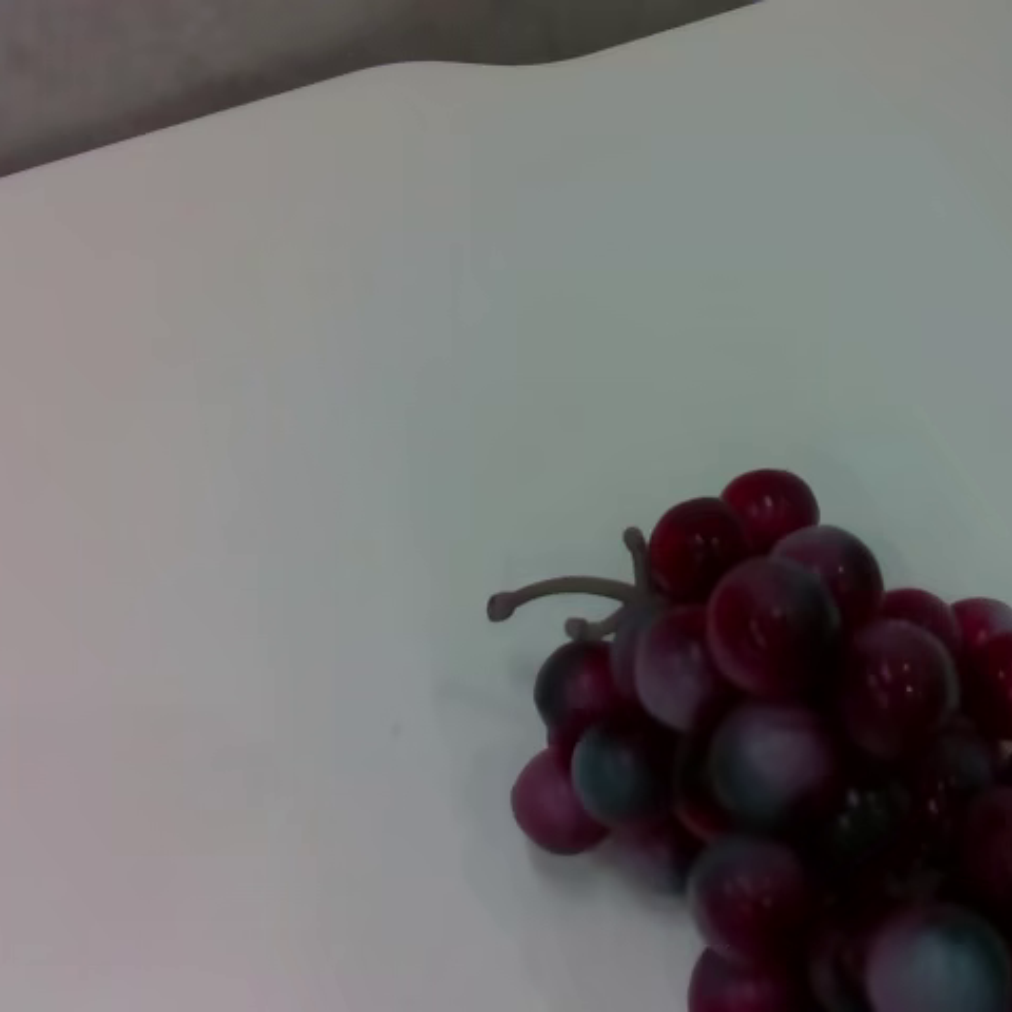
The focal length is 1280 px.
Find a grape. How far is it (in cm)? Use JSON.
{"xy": [831, 772], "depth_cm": 18.9}
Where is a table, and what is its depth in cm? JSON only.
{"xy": [296, 380], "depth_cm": 30.0}
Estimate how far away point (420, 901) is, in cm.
23.5
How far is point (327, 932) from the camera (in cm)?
23.3
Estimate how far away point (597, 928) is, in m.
0.230
